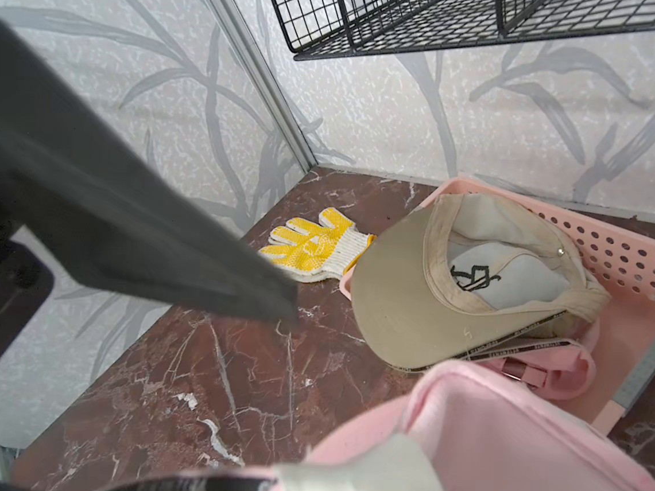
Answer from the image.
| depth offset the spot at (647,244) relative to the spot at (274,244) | -41 centimeters |
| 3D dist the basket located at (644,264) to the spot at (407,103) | 41 centimeters |
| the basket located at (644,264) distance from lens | 31 centimeters |
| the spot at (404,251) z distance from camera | 39 centimeters |
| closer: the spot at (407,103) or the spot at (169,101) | the spot at (407,103) |
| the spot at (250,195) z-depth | 88 centimeters |
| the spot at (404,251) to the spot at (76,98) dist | 33 centimeters |
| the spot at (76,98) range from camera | 9 centimeters |
